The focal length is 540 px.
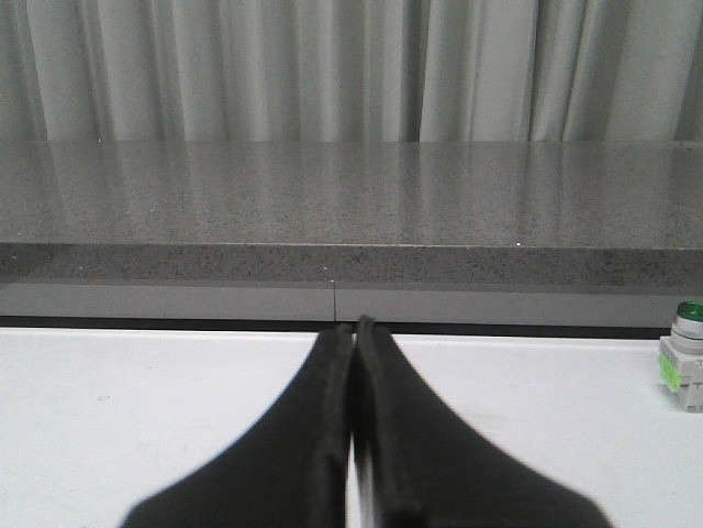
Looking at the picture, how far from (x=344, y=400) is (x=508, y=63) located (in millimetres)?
1042

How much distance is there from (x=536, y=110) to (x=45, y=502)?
100.4 cm

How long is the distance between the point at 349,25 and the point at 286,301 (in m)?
0.700

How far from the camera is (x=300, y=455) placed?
7.0cm

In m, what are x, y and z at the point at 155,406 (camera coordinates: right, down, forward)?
(-0.162, 0.137, 0.447)

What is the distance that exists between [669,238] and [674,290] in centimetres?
5.0

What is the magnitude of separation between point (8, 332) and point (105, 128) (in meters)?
0.747

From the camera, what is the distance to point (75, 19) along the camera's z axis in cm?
113.0

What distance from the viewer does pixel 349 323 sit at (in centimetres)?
57.1

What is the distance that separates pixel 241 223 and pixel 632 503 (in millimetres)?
431

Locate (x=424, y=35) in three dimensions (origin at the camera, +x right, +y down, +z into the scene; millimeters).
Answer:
(138, -390, 1038)

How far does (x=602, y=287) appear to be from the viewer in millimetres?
512

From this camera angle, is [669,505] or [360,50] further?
[360,50]

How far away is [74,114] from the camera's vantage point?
118.7 centimetres

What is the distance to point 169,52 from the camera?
1.118 m

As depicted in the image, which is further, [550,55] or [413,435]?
[550,55]

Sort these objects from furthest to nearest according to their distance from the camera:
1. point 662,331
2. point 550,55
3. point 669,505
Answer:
point 550,55 → point 662,331 → point 669,505

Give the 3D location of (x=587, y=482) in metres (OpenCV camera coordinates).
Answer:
(0.155, 0.160, 0.359)

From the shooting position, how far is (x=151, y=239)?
551 mm

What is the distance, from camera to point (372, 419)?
86mm

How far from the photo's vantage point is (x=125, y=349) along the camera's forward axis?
1.750ft

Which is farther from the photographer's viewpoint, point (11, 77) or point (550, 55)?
point (11, 77)

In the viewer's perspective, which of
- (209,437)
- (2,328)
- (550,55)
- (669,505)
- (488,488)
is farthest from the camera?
(550,55)
